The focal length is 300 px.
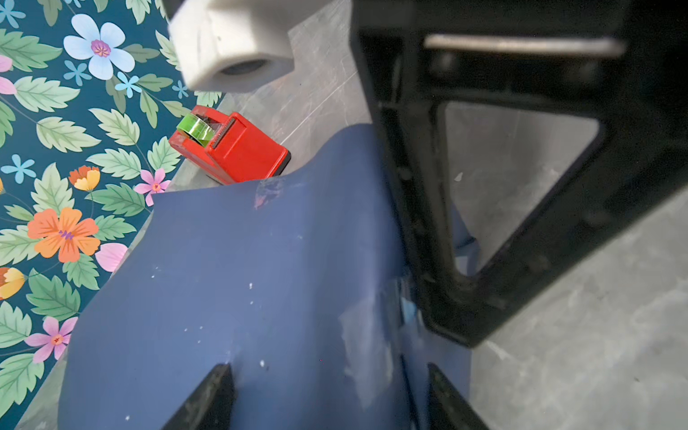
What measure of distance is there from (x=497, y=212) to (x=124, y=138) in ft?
1.819

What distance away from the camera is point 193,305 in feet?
0.435

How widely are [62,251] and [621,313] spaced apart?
593 millimetres

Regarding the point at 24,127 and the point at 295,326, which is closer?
the point at 295,326

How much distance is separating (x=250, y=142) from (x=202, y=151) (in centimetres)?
6.1

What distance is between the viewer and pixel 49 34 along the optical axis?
0.405 meters

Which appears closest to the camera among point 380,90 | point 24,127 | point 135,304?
point 380,90

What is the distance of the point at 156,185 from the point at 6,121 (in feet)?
0.641

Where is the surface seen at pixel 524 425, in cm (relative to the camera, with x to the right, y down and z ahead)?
(6.6, 7.2, 11.5)

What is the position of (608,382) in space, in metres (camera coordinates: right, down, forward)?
(0.091, 0.054, 0.109)

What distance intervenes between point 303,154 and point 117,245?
381mm

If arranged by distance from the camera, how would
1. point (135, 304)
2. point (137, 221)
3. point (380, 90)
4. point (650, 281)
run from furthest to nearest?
point (137, 221)
point (135, 304)
point (650, 281)
point (380, 90)

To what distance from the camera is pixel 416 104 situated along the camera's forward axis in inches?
2.38

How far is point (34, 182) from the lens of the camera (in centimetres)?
39.4

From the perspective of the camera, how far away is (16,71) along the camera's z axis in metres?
0.380

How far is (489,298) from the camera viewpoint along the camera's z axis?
0.074 m

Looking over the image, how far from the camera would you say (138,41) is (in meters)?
0.491

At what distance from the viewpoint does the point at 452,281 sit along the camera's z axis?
7.9cm

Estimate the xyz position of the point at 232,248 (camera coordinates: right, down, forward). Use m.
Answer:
(-0.053, 0.015, 0.139)

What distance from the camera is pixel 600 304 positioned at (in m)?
0.121

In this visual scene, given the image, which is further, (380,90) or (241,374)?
(241,374)

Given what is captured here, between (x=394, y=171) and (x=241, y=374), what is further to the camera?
(x=241, y=374)

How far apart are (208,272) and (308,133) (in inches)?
8.13
